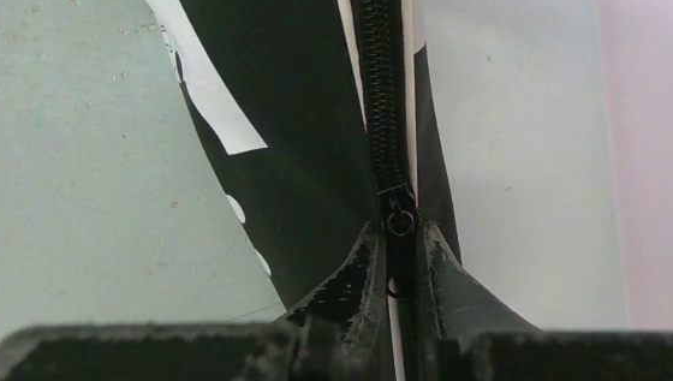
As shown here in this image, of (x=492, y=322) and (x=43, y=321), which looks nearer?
(x=492, y=322)

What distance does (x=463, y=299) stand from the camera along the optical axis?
87mm

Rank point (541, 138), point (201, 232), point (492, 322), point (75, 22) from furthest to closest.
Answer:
point (541, 138) > point (201, 232) > point (75, 22) > point (492, 322)

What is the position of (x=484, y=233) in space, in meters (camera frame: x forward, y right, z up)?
(0.376, 0.111, -0.032)

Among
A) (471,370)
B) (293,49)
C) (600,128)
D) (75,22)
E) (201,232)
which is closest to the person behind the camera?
(471,370)

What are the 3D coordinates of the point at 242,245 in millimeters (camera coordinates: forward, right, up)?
(244, -42, -25)

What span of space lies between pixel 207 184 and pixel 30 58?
0.258 feet

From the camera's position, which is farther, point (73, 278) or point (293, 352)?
point (73, 278)

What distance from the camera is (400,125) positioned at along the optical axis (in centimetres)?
12.9

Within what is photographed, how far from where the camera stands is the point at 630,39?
555 mm

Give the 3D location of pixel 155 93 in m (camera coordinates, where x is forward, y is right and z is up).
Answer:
(0.223, -0.073, 0.040)

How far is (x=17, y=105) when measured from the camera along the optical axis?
19.1cm

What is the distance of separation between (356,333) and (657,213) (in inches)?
23.46

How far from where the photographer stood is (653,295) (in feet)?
1.823

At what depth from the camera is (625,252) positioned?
574 millimetres

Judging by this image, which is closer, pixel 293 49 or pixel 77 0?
pixel 293 49

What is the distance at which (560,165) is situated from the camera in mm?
471

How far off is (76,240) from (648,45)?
59.2 cm

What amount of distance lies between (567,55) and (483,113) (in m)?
0.187

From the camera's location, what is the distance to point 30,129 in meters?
0.193

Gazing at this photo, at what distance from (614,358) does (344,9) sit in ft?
0.339

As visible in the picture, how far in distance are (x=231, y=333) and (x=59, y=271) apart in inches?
7.31

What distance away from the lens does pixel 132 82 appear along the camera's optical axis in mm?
217
